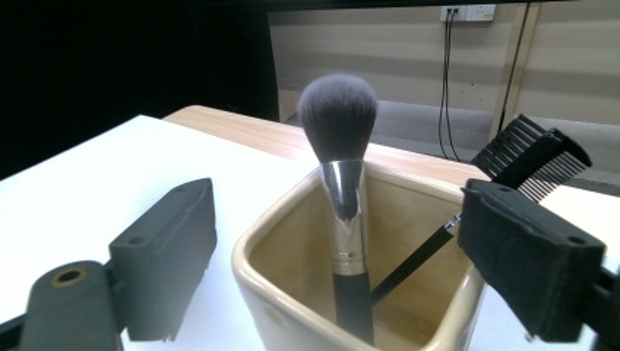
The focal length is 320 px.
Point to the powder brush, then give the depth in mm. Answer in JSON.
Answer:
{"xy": [339, 190], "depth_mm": 139}

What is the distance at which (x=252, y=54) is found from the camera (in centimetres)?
127.6

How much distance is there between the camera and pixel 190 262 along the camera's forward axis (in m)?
0.08

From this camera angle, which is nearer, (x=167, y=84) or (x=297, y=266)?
(x=297, y=266)

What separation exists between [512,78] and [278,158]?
116.6 cm

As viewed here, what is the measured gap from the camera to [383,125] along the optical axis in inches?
62.52

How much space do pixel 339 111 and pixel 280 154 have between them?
29.4 centimetres

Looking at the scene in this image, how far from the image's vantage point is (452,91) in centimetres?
129.9

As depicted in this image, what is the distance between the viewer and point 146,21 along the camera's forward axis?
44.96 inches

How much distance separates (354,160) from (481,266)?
2.71 inches

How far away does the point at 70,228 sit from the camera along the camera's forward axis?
0.32 meters

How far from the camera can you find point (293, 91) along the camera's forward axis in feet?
5.73

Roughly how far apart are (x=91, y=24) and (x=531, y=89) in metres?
1.50

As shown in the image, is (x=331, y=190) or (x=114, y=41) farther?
(x=114, y=41)

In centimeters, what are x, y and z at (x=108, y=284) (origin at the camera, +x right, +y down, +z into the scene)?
(-3.8, 2.1, 6.0)

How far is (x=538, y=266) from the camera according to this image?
0.213ft

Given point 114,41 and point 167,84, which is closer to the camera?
point 114,41

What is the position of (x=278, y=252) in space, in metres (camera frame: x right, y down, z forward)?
(-0.014, 0.034, 0.141)

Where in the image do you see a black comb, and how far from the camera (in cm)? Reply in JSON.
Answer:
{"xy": [527, 157], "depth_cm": 9.8}
